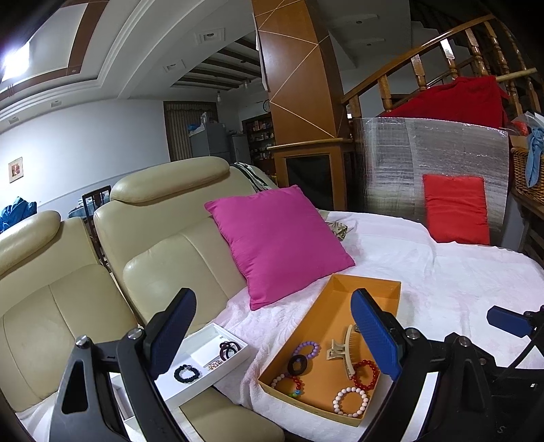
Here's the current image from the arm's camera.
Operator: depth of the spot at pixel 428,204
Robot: 34.7 in
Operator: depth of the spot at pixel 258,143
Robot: 202.5 in
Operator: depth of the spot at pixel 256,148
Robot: 204.7 in
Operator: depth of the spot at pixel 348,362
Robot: 12.9 in
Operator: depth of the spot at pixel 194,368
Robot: 15.0 in
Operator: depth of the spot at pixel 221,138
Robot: 169.7 in
